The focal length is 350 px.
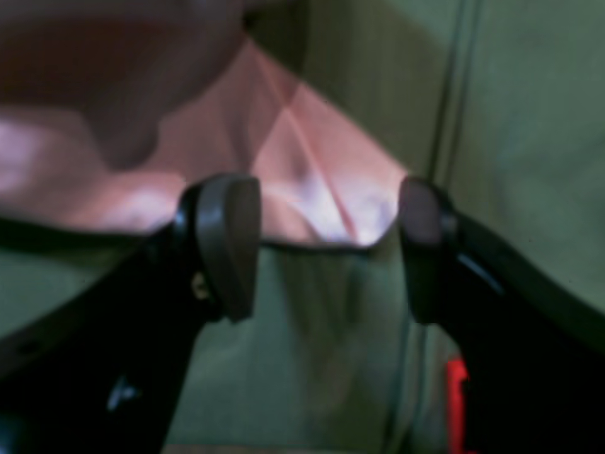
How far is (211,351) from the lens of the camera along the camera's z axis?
0.141 metres

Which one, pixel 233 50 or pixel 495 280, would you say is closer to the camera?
pixel 495 280

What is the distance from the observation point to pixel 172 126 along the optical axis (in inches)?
5.43

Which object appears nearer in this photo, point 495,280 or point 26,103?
point 495,280

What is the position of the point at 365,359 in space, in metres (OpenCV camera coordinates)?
(0.025, 0.052, 0.134)

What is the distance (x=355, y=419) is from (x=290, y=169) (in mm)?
102

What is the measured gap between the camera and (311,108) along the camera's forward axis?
132mm

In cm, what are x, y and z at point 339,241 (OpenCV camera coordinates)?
(1.5, 0.6, 13.2)

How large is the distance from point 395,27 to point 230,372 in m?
0.148

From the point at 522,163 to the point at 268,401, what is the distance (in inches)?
5.36

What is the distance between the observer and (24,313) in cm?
14.6

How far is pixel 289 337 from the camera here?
13.7cm

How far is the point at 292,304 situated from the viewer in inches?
5.35

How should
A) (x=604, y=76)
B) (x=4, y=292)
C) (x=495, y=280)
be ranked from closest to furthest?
(x=495, y=280) → (x=604, y=76) → (x=4, y=292)

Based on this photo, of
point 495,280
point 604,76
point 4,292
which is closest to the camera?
point 495,280

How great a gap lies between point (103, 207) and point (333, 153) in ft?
0.280

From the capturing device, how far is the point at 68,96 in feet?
0.435

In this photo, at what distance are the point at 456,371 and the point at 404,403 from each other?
0.024 m

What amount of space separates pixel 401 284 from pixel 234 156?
0.081m

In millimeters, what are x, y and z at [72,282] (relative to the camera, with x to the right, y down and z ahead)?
(-91, 22, 145)

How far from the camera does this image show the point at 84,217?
12.9 cm

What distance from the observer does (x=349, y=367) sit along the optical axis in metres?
0.135

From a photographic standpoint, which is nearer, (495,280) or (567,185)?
(495,280)
